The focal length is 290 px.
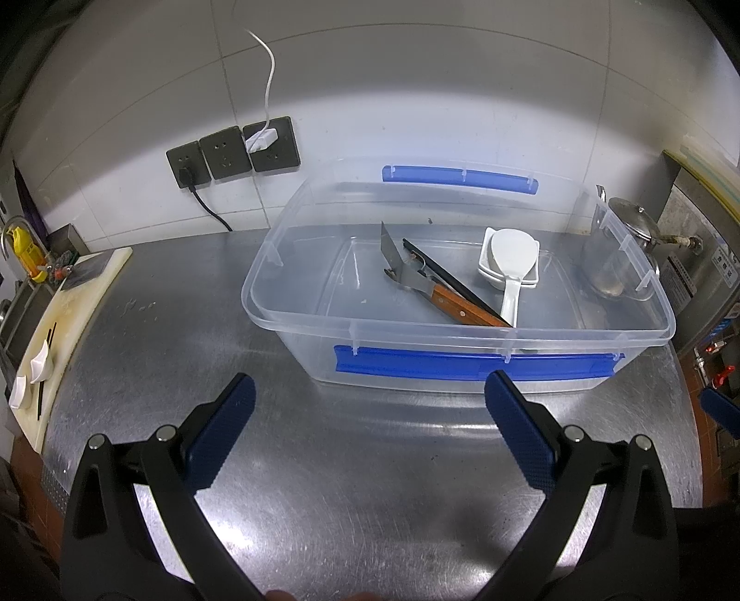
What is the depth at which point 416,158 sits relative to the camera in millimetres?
411

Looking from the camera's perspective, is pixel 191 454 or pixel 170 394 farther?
pixel 170 394

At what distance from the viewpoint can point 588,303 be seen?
352 millimetres

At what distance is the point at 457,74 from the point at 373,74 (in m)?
0.12

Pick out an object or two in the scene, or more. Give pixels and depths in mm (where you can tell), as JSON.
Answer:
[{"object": "clear plastic bin", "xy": [296, 319]}, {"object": "wooden-handled scraper", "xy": [430, 287], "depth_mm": 366}, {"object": "cutting board", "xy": [60, 315]}, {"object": "white rice paddle", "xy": [511, 259], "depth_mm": 362}]

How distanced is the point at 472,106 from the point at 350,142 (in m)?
0.20

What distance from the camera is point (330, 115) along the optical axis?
0.37m

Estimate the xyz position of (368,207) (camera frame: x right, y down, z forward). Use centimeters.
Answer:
(0.0, -16.8, 48.4)

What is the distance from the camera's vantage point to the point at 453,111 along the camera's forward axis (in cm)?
34.4

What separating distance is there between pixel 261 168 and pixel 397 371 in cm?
41.8

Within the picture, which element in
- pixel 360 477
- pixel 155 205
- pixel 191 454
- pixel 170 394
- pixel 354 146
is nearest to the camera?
pixel 191 454

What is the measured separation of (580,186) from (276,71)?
54.7 centimetres

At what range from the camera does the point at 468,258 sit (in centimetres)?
43.2

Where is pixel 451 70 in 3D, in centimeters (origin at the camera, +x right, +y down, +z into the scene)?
(11.9, -33.2, 29.5)

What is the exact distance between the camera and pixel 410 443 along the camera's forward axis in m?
0.26

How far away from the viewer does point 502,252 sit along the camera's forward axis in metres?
0.37

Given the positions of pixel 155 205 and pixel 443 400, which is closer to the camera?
pixel 443 400

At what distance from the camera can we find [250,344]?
36.4 centimetres
